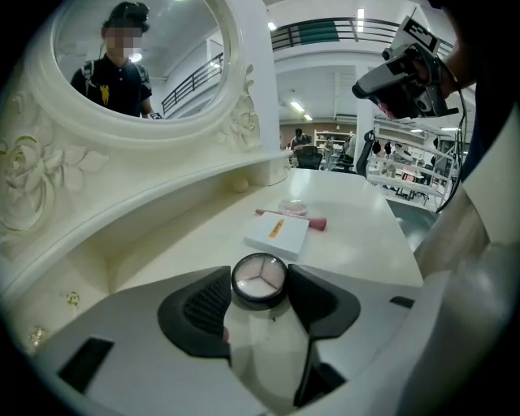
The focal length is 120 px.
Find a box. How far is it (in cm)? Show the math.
Pixel: (279, 236)
Edge pixels: (253, 224), (303, 242)
Apparent size = √((303 - 253)² + (242 - 224)²) = 53 px
Actual size ≈ 7.1 cm
Depth = focal length × actual size / apparent size = 120 × 7.1 / 53 = 16.1 cm
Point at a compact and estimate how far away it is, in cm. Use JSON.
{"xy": [258, 278], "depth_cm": 8.7}
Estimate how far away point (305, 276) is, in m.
0.07
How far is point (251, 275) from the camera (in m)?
0.09
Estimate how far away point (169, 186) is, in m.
0.11
